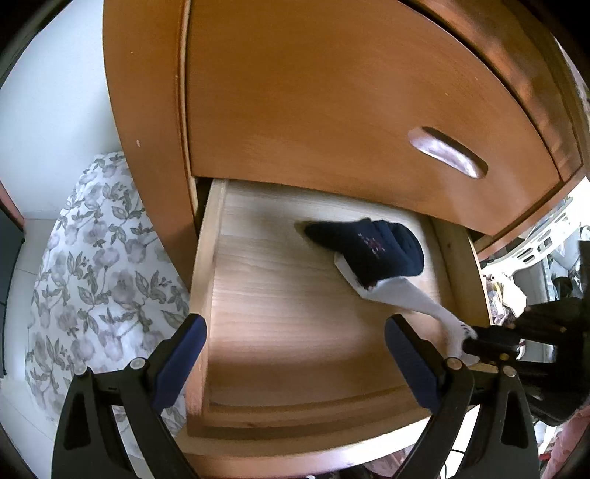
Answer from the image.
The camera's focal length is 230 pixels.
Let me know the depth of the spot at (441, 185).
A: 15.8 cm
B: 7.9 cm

A

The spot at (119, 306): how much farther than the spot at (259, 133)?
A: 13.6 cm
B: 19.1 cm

B

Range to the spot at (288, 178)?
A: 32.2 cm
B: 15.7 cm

B

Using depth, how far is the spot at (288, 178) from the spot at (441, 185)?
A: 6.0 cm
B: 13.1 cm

B

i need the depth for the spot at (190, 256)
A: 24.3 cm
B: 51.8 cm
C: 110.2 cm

A

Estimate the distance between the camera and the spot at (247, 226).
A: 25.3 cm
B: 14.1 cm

A

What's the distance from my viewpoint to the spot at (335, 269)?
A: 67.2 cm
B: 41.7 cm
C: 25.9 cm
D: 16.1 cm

C

